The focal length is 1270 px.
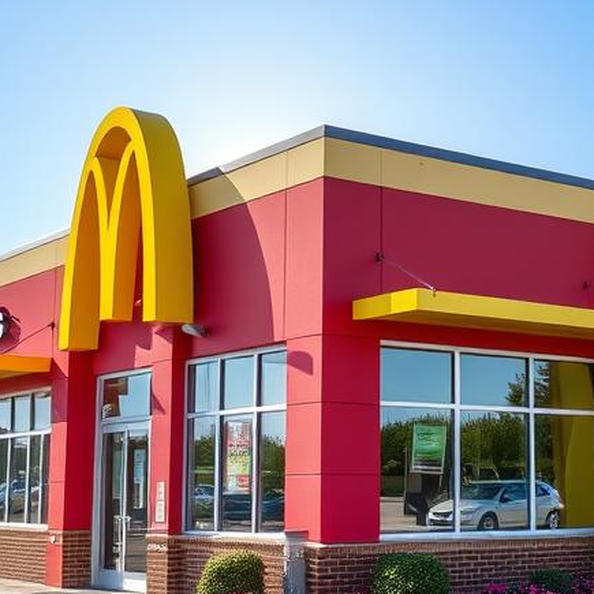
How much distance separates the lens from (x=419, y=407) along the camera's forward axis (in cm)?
1560

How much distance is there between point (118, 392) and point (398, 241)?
6.41 m

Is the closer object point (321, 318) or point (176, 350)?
point (321, 318)

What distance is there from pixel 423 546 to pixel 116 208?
6.63 m

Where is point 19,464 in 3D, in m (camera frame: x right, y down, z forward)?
(-4.78, 2.92, 23.01)

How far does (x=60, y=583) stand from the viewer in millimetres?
20010

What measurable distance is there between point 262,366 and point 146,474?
3869mm

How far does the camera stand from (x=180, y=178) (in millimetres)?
17503

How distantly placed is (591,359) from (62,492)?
8451mm

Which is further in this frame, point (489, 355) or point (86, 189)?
point (86, 189)

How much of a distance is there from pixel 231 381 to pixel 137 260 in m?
2.88

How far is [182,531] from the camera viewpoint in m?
17.4

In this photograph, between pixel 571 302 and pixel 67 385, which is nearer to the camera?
pixel 571 302

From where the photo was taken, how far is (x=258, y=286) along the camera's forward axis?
53.0 ft

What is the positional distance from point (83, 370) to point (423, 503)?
702cm

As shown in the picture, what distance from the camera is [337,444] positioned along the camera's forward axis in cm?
1468

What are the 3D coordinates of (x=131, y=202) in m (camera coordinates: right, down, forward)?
(-2.30, -1.33, 18.34)

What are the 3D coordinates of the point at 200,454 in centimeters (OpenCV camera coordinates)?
(-128, 211, 1742)

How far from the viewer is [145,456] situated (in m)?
19.2

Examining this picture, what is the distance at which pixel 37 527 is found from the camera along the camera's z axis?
21.6m

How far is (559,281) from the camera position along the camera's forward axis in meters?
16.8
